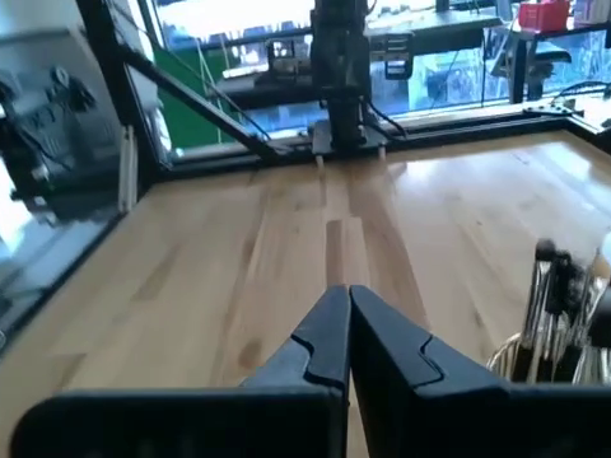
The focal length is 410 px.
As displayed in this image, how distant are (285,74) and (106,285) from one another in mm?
796

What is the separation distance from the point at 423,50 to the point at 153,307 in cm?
96.2

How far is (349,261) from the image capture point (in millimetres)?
446

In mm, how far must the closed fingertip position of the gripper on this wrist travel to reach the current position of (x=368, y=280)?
308

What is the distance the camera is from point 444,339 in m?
0.326

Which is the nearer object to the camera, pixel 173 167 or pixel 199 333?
pixel 199 333

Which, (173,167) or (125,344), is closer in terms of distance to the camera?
(125,344)

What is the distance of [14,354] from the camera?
0.395 m

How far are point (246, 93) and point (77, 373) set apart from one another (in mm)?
894

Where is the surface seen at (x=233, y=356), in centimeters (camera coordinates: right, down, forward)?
(-6.0, 10.8, 34.8)

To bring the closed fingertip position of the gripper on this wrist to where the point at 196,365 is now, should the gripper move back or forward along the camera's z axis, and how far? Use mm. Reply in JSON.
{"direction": "forward", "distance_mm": 236}

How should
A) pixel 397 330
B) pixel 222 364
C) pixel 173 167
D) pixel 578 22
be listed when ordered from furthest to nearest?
pixel 578 22 → pixel 173 167 → pixel 222 364 → pixel 397 330

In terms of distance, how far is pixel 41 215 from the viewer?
701mm

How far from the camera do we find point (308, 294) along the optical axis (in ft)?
1.330

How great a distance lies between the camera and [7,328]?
41.2cm

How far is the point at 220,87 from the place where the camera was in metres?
1.181

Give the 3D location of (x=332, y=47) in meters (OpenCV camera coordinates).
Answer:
(0.035, -0.232, 0.528)

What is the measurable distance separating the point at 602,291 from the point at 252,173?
1.987 feet

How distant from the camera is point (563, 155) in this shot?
59.8cm

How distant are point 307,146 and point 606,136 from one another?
0.464 m

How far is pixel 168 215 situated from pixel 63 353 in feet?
0.909

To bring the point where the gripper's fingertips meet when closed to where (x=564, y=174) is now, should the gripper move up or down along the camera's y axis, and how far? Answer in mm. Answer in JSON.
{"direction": "up", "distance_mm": 92}

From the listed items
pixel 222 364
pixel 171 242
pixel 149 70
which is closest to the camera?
pixel 222 364

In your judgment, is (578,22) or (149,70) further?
(578,22)

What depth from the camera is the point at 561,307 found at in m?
0.179

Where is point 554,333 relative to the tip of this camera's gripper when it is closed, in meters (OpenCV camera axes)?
(0.097, 0.027, 0.070)

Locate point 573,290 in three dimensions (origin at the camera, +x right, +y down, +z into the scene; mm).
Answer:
(118, 27, 177)
